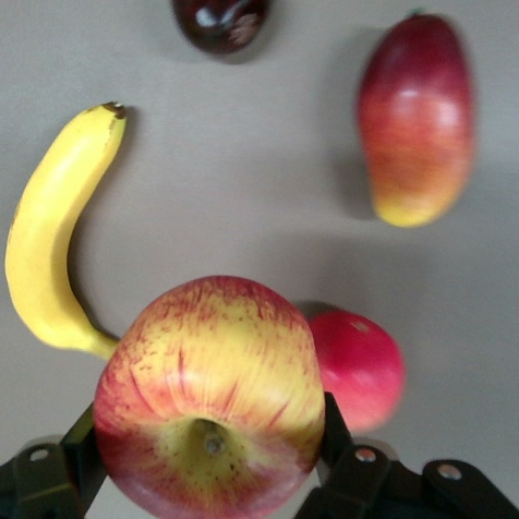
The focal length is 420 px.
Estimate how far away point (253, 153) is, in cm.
29.8
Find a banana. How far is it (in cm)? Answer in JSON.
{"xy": [60, 186], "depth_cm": 27.8}
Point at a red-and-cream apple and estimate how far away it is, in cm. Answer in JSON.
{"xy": [361, 360], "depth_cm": 26.9}
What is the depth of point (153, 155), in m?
0.304
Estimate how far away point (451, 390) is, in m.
0.337
